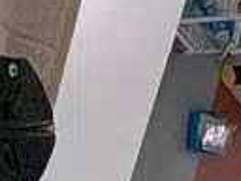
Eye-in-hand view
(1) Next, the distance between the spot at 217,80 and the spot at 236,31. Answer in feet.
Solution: Just about 2.1 feet.
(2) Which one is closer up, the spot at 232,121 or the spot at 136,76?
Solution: It's the spot at 136,76.
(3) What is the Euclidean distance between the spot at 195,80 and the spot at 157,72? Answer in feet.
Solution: Around 5.7 feet.
